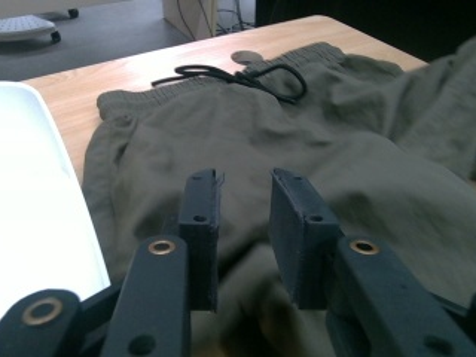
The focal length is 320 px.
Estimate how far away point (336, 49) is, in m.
0.460
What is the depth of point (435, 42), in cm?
97.8
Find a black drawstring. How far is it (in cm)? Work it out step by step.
Location: (244, 78)
Endpoints: (176, 69), (304, 86)
Size in the image = √((304 − 176)² + (86 − 69)²) = 129 px
Actual size ≈ 16.1 cm
Distance = focal length × actual size / size in the image = 320 × 16.1 / 129 = 39.9 cm
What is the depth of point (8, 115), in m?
0.254
